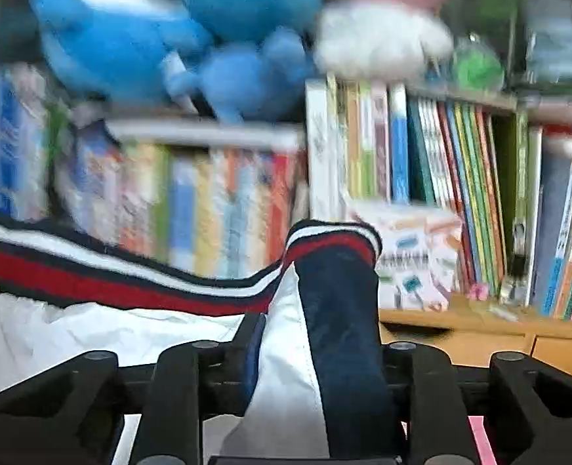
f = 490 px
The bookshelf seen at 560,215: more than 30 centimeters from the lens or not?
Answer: Yes
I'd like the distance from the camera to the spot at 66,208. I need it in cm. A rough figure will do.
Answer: 49 centimeters
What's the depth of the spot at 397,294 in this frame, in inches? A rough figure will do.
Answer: 18 inches
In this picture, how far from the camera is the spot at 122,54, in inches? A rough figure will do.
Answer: 18 inches
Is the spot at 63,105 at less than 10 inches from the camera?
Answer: No
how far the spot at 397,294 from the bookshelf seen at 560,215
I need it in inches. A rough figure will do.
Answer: 7 inches
